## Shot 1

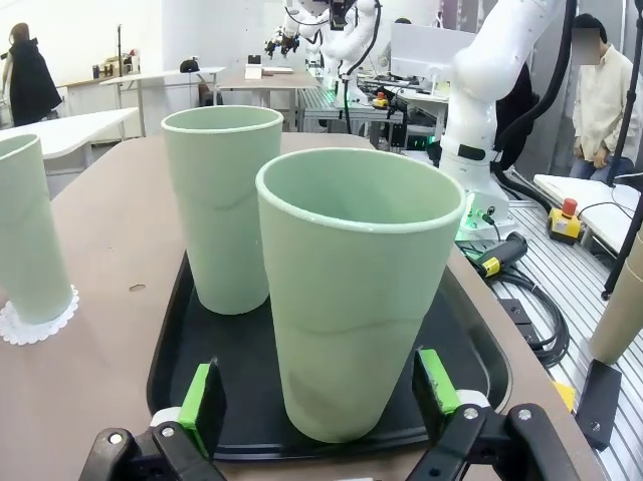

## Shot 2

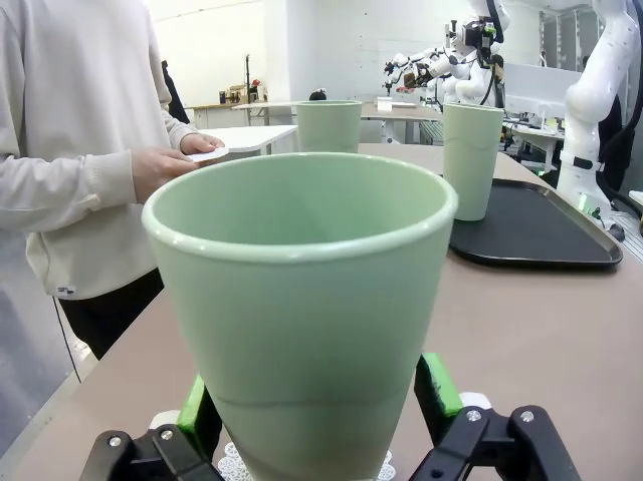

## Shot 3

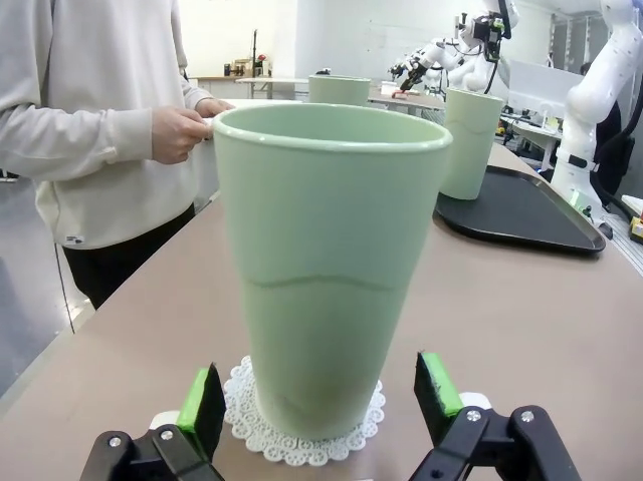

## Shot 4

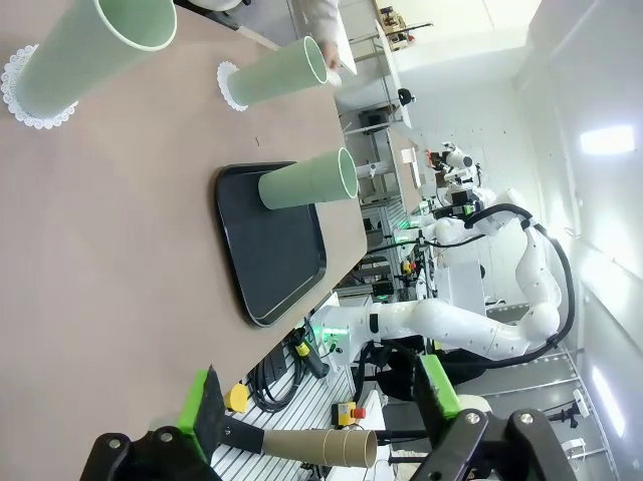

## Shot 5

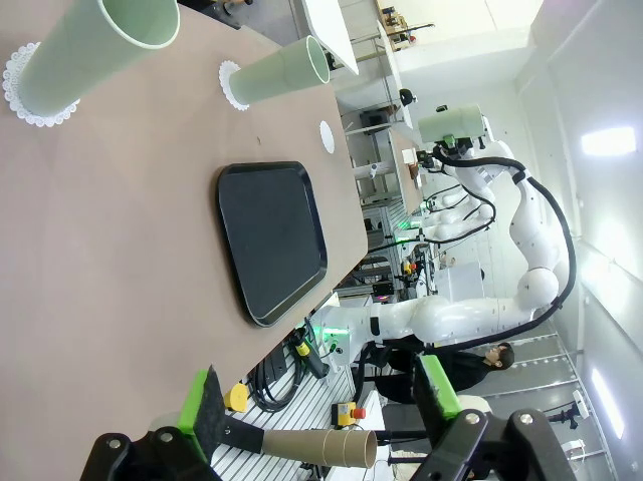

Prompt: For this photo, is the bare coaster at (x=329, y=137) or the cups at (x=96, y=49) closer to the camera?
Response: cups

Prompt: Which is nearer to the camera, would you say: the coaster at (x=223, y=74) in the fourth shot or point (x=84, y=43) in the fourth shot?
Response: point (x=84, y=43) in the fourth shot

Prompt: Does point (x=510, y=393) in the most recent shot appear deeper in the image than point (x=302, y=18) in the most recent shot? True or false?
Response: True

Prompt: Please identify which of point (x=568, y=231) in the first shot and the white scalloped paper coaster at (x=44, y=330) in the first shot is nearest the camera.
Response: white scalloped paper coaster at (x=44, y=330) in the first shot

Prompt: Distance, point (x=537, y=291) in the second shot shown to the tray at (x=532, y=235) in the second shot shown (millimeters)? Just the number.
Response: 145

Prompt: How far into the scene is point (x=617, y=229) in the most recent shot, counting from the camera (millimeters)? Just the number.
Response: 2683

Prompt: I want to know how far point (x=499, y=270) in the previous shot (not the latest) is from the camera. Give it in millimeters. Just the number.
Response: 5240

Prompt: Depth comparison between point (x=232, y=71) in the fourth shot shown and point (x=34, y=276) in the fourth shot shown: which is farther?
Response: point (x=232, y=71) in the fourth shot shown

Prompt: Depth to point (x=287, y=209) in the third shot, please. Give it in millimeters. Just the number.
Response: 103

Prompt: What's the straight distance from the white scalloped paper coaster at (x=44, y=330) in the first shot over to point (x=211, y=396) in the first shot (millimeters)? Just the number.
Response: 255

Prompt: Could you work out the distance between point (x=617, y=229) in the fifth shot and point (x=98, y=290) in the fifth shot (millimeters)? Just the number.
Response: 3912

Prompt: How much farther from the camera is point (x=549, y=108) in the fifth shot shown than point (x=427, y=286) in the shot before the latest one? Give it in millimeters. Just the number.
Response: 888

